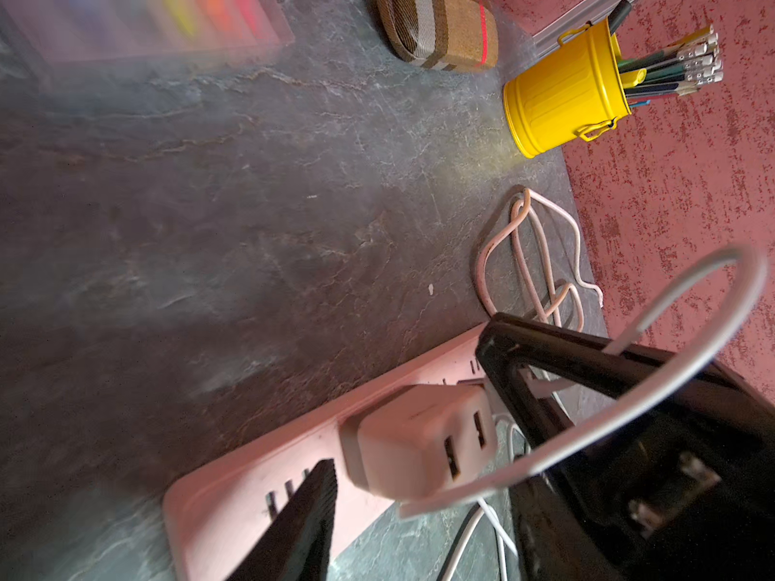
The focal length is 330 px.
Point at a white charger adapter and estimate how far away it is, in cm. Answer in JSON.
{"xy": [424, 444], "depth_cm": 10.0}
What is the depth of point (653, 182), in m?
0.565
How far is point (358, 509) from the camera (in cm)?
12.8
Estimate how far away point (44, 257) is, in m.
0.095
